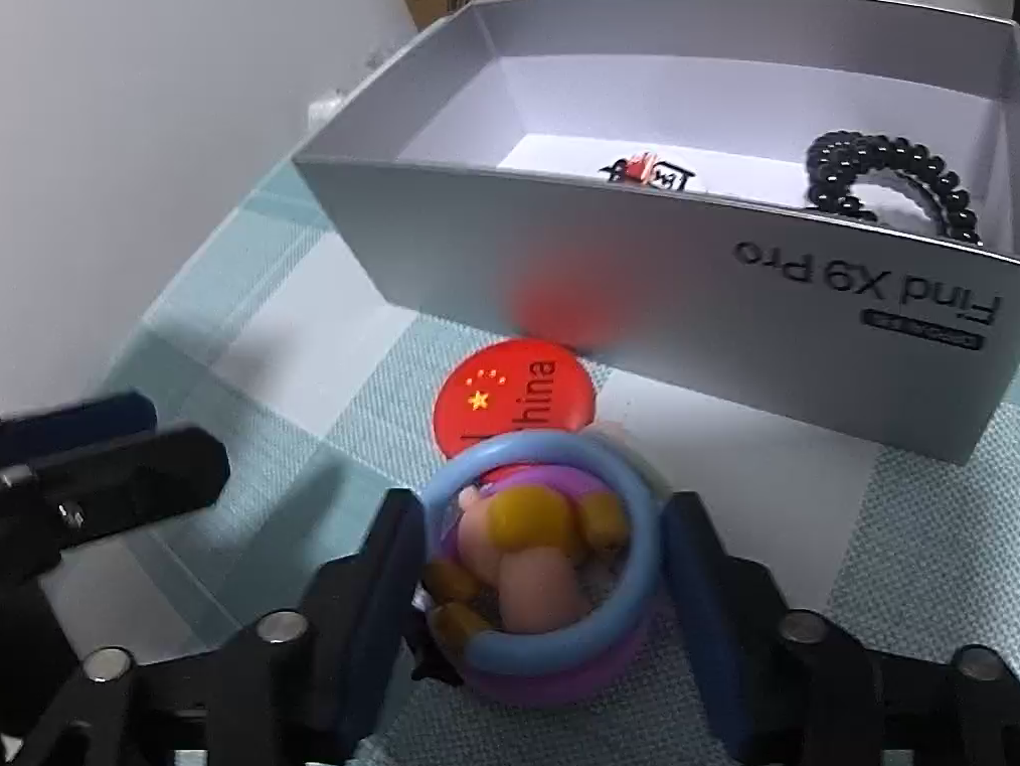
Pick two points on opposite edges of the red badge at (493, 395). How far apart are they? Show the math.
True size: about 4.2 cm
Edge pixels: (433, 409), (589, 374)
Size in the image = sqrt((589 - 433)^2 + (409 - 374)^2) = 160 px
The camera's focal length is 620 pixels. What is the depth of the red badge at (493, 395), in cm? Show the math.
Depth = focal length * true size / size in the image = 620 * 4.2 / 160 = 16.3 cm
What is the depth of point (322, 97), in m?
1.03
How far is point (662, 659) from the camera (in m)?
0.11
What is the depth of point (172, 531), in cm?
16.9
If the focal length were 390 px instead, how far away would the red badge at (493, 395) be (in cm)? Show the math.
Depth = focal length * true size / size in the image = 390 * 4.2 / 160 = 10.2 cm
